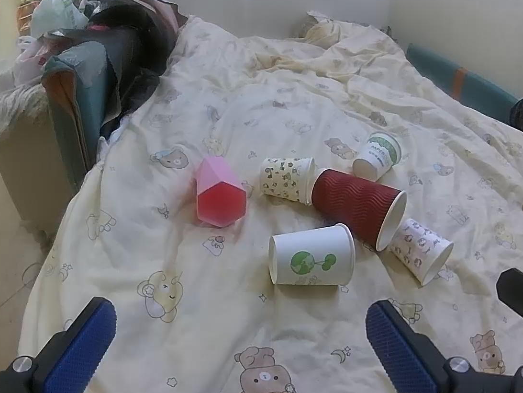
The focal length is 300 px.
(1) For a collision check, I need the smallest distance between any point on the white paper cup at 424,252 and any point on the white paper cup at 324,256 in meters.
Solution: about 0.089 m
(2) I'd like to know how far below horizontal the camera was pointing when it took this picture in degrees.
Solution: about 38°
